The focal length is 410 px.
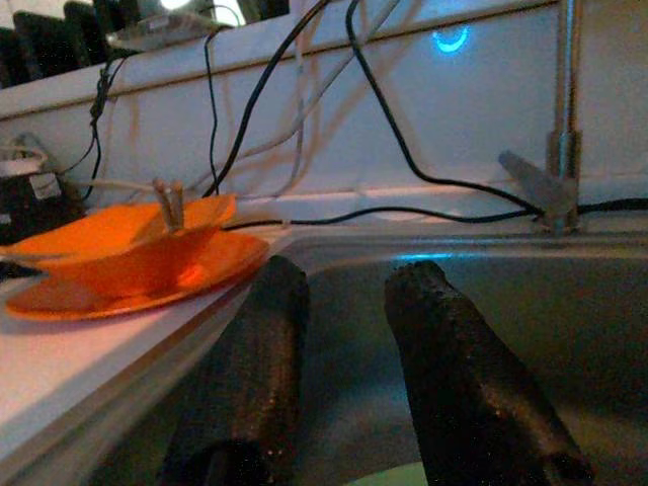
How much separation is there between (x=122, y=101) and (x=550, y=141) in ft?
1.785

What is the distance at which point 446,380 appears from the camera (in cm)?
6.7

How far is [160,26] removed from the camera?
1.510 feet

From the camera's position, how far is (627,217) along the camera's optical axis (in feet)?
1.204

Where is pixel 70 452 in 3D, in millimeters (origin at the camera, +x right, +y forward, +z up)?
(-112, 181, -95)

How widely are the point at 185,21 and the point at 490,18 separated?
0.322m

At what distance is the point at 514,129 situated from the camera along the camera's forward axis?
0.407 meters

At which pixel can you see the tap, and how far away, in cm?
(563, 111), 36.0 cm

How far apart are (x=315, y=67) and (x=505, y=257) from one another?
283 mm

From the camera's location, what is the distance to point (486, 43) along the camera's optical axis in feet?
1.280

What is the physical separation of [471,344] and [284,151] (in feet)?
1.539

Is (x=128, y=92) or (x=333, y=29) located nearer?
(x=333, y=29)

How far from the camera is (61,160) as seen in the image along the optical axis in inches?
26.20

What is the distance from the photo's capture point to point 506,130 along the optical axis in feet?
1.347

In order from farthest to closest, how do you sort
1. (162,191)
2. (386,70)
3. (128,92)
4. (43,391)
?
(128,92) → (386,70) → (162,191) → (43,391)

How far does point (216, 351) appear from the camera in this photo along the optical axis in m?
0.069

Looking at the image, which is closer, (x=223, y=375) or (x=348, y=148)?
(x=223, y=375)

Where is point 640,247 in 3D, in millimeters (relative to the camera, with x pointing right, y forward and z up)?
(257, 326, -8)
